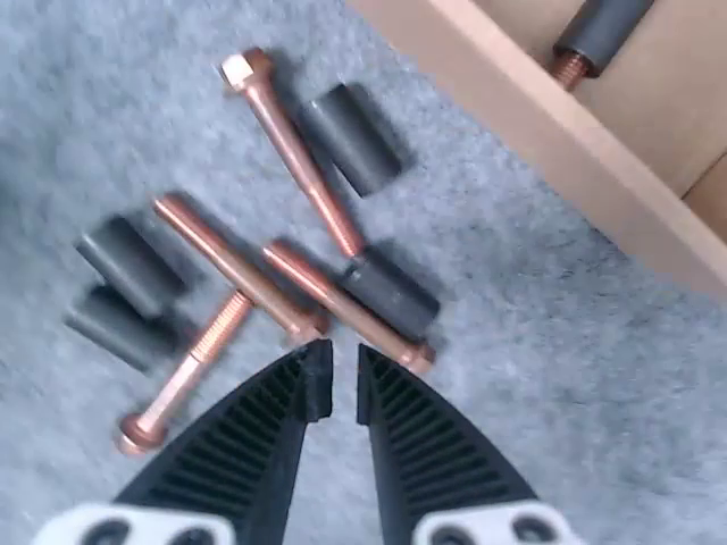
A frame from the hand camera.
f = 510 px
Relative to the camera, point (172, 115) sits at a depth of 6.7 in.
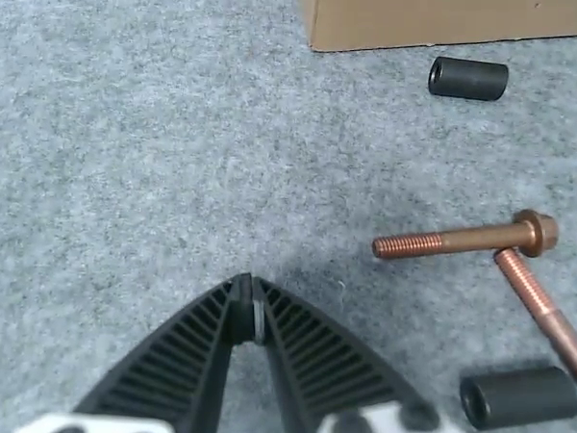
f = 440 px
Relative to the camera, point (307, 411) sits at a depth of 3.1 in.
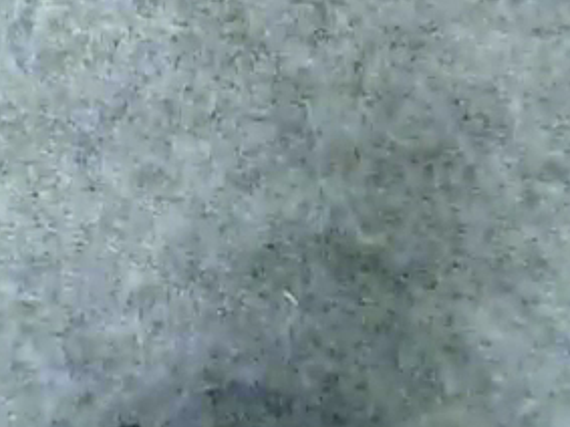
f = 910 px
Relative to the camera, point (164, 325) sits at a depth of 5.0 in.
